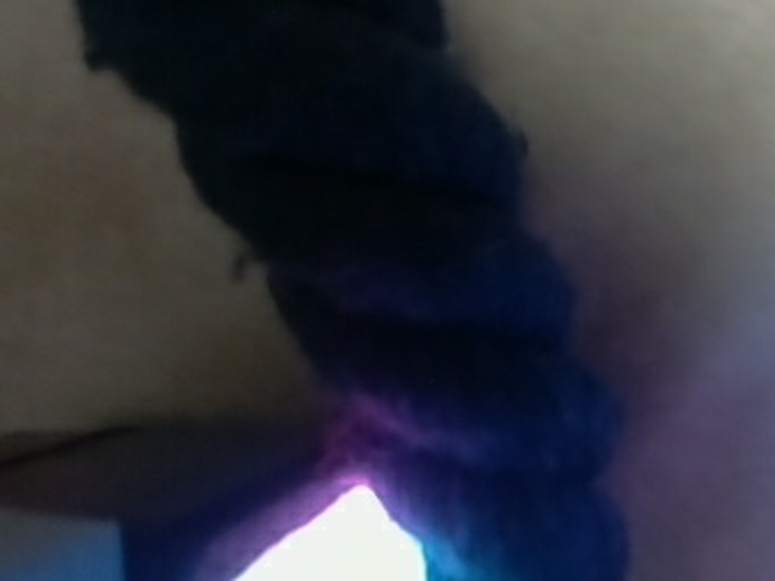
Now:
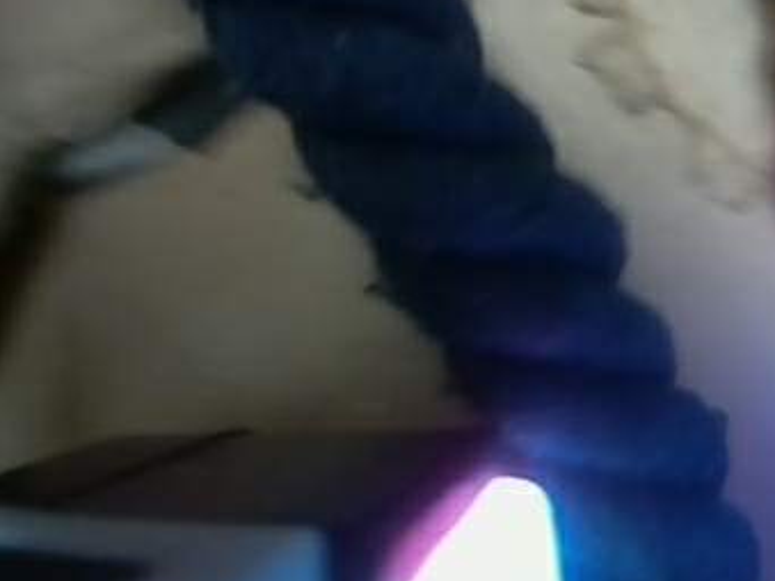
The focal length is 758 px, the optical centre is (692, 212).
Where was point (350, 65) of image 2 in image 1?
moved
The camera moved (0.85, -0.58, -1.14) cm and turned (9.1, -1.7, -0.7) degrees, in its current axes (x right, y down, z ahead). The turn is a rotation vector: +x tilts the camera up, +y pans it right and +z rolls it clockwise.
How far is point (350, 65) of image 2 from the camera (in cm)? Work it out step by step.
Same point in image 1: it moved, so can't triangulate
Depth by eye ~ 5.7 cm
